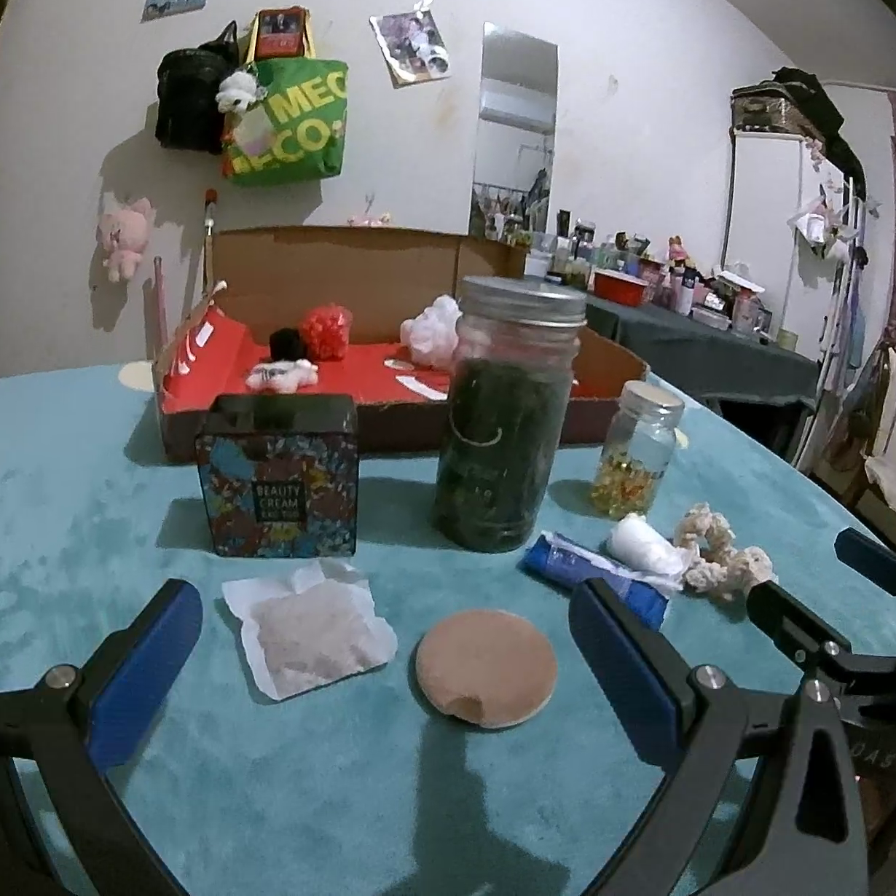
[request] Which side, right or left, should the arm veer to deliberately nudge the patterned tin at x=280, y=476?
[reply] left
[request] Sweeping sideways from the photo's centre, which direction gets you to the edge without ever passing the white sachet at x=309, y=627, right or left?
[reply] right
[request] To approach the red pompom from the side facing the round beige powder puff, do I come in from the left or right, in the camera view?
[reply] right
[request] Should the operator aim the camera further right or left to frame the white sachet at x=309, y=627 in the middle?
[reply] left
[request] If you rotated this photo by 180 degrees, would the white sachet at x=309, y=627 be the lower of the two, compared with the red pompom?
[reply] no
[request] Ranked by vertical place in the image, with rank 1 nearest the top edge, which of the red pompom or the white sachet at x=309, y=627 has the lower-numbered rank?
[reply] the red pompom
